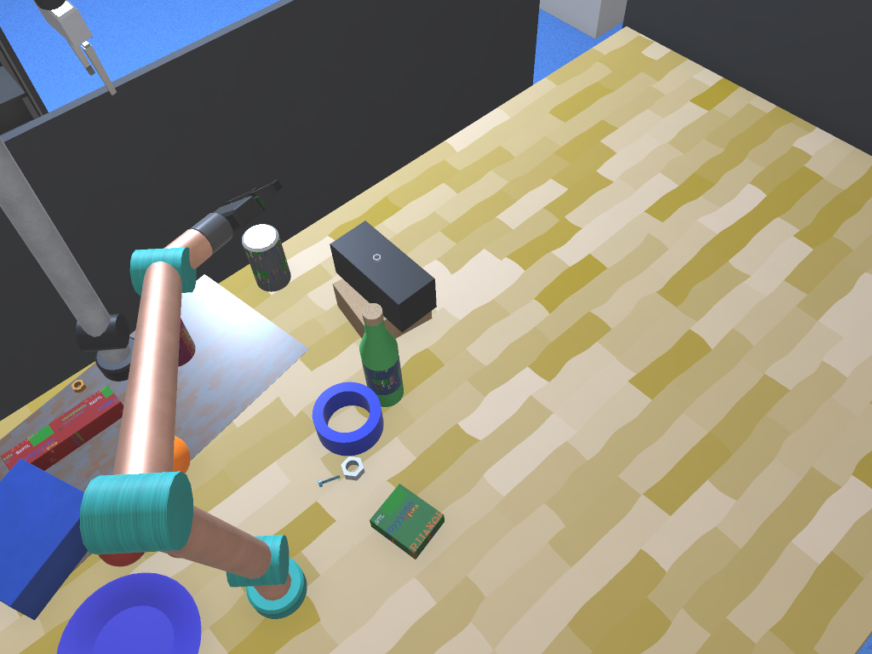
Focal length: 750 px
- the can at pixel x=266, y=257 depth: 1.33 m.
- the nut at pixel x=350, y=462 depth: 1.19 m.
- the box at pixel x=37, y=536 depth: 1.07 m.
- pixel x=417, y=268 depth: 1.24 m.
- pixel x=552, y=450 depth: 1.20 m.
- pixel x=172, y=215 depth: 1.65 m.
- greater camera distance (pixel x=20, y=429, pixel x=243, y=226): Pixel x=20, y=429.
